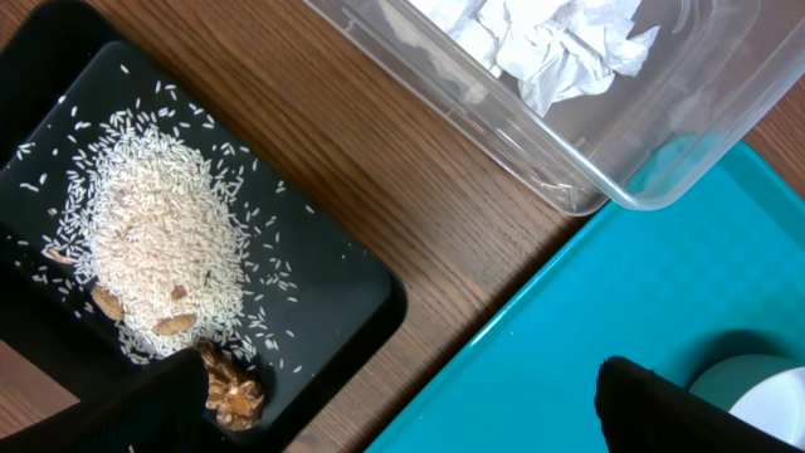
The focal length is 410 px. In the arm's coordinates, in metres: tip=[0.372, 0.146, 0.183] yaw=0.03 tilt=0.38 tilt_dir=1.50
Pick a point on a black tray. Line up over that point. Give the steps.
Black tray: pixel (66, 54)
Going straight down, the gripper lands at: (391, 255)
Error right in the picture ≈ -0.202 m
Error up in the picture ≈ 0.127 m
Picture right, in the arm's axes = (cos(yaw), sin(yaw)) = (cos(0.03), sin(0.03)) = (1.000, 0.030)
Picture up, in the arm's axes = (-sin(yaw), cos(yaw)) = (-0.030, 1.000)
Move = error right · picture right + error up · picture up = -0.202 · (1.000, 0.030) + 0.127 · (-0.030, 1.000) = (-0.206, 0.121) m
Target = tip + move = (0.372, 0.146) + (-0.206, 0.121) = (0.166, 0.267) m
Length of the move = √((-0.206)² + 0.121²) = 0.239 m
Lined up already (within 0.02 m)? 0.239 ≥ 0.02, so no
